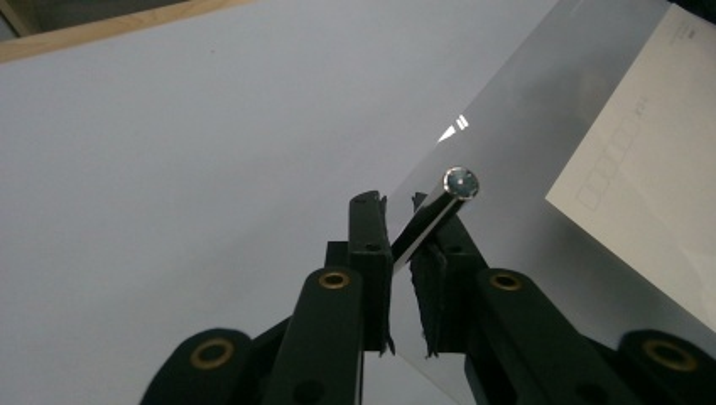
So how far is the shiny round-ended pin at pixel (x=460, y=179) from the surface at (x=517, y=19)?
14.7 in

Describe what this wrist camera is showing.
A black two-fingered gripper reaches over a pale grey-white surface, with a shiny metal rod between its fingertips. To the right, a cream-coloured envelope or card lies on what looks like a clear sheet. A strip of light wood runs along the top left edge.

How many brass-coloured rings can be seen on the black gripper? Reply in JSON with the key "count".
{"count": 4}

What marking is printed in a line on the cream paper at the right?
A row of small outlined boxes

From where this photo was taken, how far away is the surface at (x=279, y=78)?
11.4 in

How far does the camera sit from the surface at (x=441, y=39)?
13.3 in

